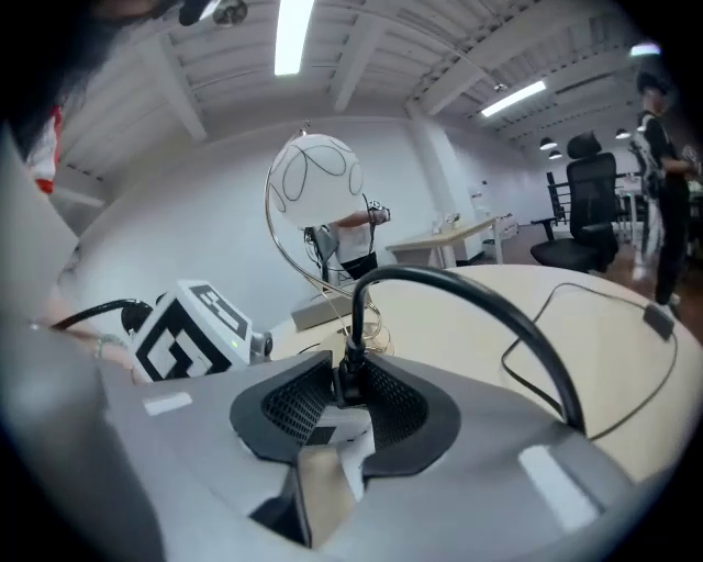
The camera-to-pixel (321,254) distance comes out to 1.15 m.
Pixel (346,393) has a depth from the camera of 0.10 m.
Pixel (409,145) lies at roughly 2.06 m from the camera.
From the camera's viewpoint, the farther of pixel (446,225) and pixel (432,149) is pixel (432,149).
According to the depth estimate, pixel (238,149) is 1.41 m from the camera.
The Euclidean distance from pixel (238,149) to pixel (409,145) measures 2.34 m.
